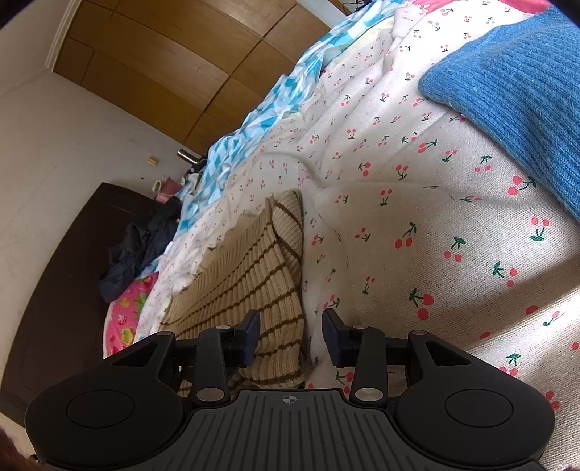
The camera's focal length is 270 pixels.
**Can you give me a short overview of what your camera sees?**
The view is tilted and shows a bed covered by a wrinkled pale sheet with a small red fruit print, with a striped tan cloth and a blue textured fabric lying on it. Brown panelled furniture and a pale wall are in the background. The black jaws of my gripper show along the bottom edge.

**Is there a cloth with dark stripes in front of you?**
Yes, there is a tan cloth with dark stripes.

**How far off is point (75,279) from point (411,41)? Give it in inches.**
59.2

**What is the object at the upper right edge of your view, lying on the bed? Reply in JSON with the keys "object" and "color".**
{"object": "textured fabric", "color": "blue"}

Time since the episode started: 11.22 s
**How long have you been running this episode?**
11.22 seconds

